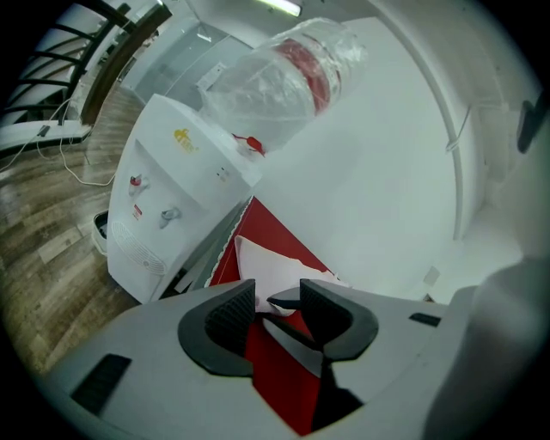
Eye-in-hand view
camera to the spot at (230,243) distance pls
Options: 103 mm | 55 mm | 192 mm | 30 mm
192 mm
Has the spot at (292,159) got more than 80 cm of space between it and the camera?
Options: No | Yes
No
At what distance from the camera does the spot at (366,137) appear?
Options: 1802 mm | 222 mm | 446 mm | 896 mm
446 mm
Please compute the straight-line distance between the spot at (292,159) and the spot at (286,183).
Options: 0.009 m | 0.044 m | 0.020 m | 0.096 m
0.096 m
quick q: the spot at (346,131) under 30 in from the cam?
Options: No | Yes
Yes
